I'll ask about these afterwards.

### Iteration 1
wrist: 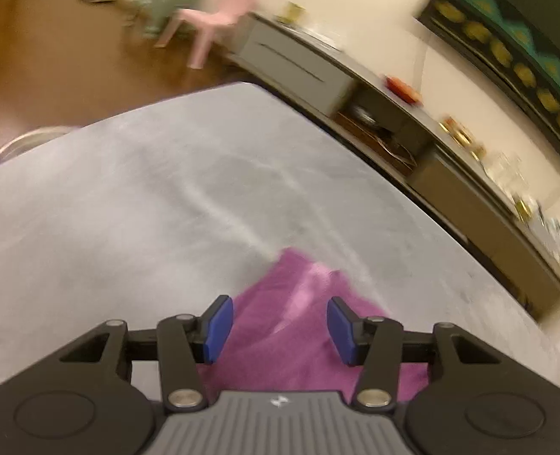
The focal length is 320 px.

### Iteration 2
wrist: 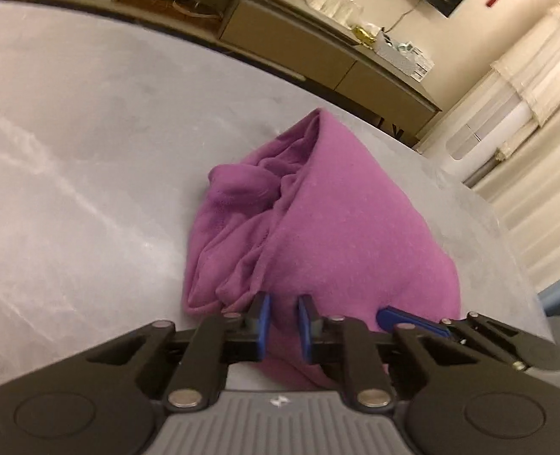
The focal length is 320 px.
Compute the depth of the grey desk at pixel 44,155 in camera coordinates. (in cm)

15.6 centimeters

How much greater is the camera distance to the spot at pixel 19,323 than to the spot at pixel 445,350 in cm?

2.7 centimeters

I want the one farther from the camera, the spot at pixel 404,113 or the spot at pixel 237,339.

the spot at pixel 404,113

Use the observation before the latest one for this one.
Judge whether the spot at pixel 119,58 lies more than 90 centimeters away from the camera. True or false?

true

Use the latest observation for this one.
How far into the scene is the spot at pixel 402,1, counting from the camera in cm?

127.2 centimeters

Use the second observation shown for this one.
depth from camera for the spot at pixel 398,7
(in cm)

130.7 centimeters

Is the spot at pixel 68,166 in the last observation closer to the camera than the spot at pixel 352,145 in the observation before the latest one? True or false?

true

